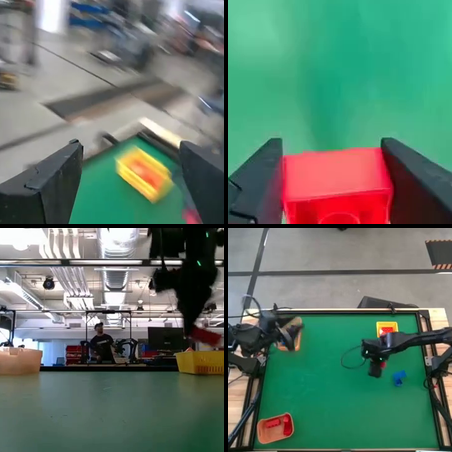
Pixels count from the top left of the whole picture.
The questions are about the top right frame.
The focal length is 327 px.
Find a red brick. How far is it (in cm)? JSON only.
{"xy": [335, 198], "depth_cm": 8.7}
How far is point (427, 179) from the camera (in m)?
0.075
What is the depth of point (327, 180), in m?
0.090
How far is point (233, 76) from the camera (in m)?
0.172
